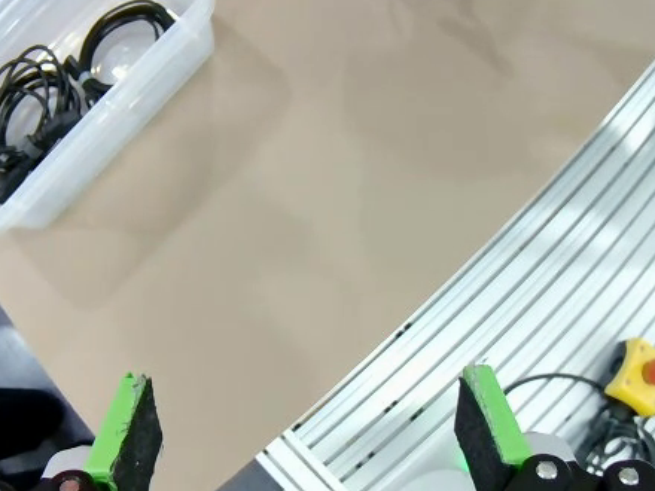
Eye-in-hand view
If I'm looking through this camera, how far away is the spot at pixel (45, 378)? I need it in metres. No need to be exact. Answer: Roughly 1.42 metres.
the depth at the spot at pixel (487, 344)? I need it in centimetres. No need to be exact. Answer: Roughly 66 centimetres.
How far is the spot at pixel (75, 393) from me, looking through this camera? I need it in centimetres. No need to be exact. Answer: Roughly 52 centimetres.
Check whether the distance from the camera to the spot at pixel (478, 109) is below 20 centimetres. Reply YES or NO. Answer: NO.
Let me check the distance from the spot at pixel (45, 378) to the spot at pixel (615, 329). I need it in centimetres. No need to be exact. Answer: Roughly 147 centimetres.
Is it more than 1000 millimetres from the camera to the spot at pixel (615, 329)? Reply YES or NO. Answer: NO.
